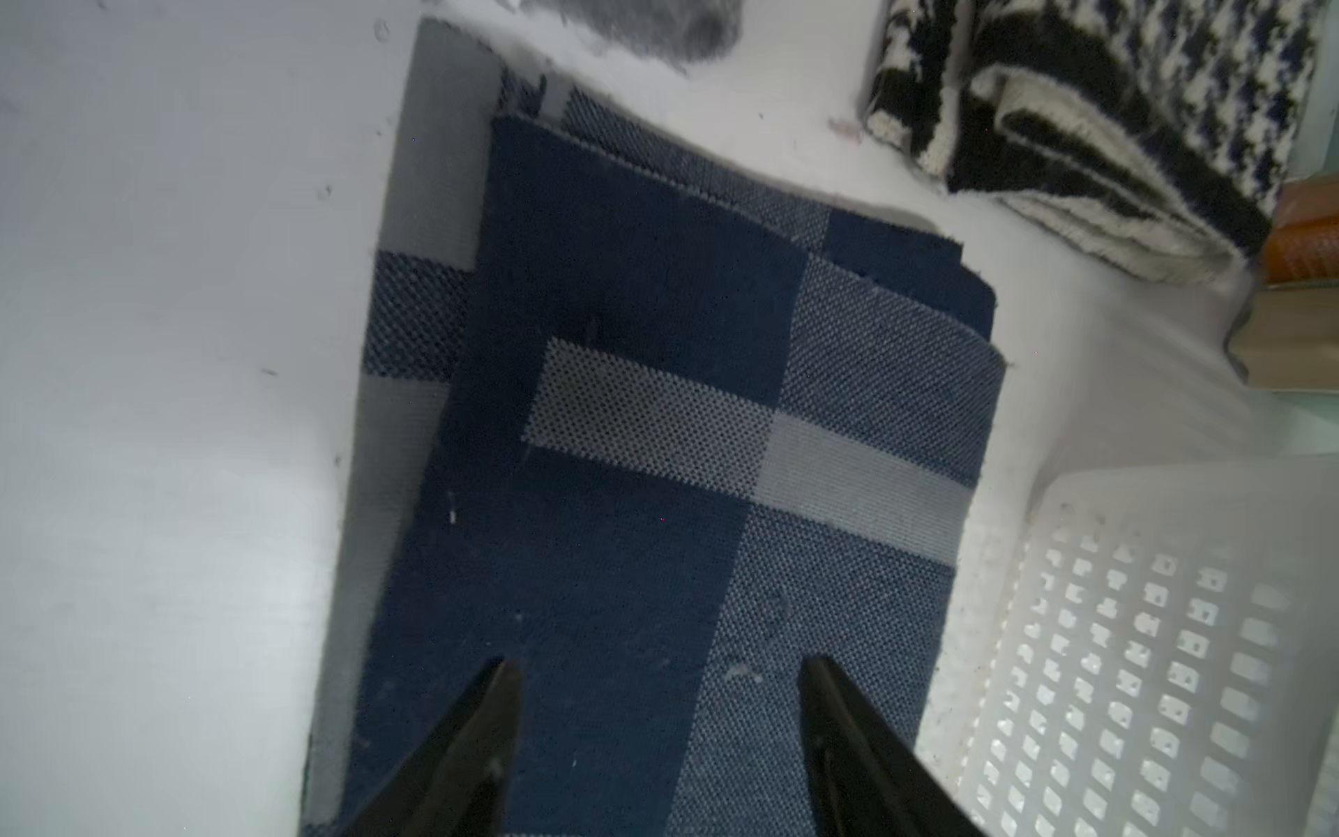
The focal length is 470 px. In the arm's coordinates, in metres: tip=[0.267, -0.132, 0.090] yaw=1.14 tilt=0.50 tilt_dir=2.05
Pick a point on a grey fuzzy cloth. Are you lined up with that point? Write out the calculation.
Grey fuzzy cloth: at (676, 30)
Spot straight below the gripper: (603, 561)
Offset right in the picture ~ 0.023 m
Offset up in the picture ~ 0.156 m
Picture right, in the arm's axes = (cos(yaw), sin(yaw)) = (cos(1.14), sin(1.14)) = (0.418, 0.909)
Picture up, in the arm's axes = (-sin(yaw), cos(yaw)) = (-0.909, 0.418)
Move = offset right * picture right + offset up * picture up = 0.023 * (0.418, 0.909) + 0.156 * (-0.909, 0.418) = (-0.132, 0.086) m
Target = tip + move = (0.267, -0.132) + (-0.132, 0.086) = (0.135, -0.046) m
Distance to move = sqrt((-0.132)**2 + 0.086**2) = 0.158 m
Lined up (within 0.02 m)? 0.158 >= 0.02, so no
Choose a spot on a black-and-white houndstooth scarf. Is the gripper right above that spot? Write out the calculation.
Black-and-white houndstooth scarf: at (1113, 111)
Spot straight below the gripper: (603, 561)
Offset right in the picture ~ 0.171 m
Offset up in the picture ~ 0.140 m
Picture right, in the arm's axes = (cos(yaw), sin(yaw)) = (cos(1.14), sin(1.14)) = (0.418, 0.909)
Picture up, in the arm's axes = (-sin(yaw), cos(yaw)) = (-0.909, 0.418)
Move = offset right * picture right + offset up * picture up = 0.171 * (0.418, 0.909) + 0.140 * (-0.909, 0.418) = (-0.056, 0.214) m
Target = tip + move = (0.267, -0.132) + (-0.056, 0.214) = (0.211, 0.082) m
Distance to move = sqrt((-0.056)**2 + 0.214**2) = 0.221 m
Lined up (within 0.02 m)? 0.221 >= 0.02, so no
